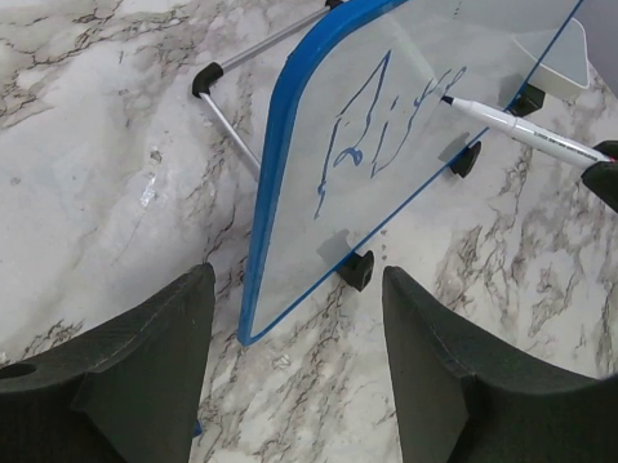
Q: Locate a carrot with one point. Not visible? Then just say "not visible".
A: not visible
Q: Which sits closer to the camera, point <150, 428> or point <14, 85>, in this frame?
A: point <150, 428>
Q: From the camera's point of view, is the whiteboard at <419, 66> or point <232, 319> farther away? Not visible? Then just say "not visible".
A: point <232, 319>
